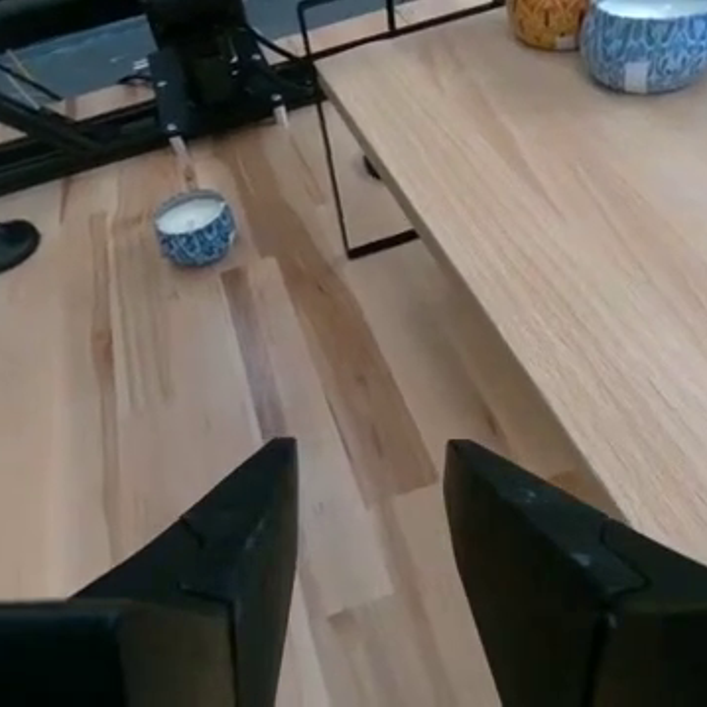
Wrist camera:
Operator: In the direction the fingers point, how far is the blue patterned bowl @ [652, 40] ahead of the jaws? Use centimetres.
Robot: Approx. 20.9 cm
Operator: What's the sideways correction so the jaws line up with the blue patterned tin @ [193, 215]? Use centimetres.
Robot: Left 11.1 cm
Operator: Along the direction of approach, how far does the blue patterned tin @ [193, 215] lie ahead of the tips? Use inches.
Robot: Approx. 15.9 in
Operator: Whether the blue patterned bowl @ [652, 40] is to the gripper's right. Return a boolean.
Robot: True
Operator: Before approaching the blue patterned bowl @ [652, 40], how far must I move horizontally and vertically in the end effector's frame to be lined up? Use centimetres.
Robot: Right 13.2 cm; up 8.7 cm
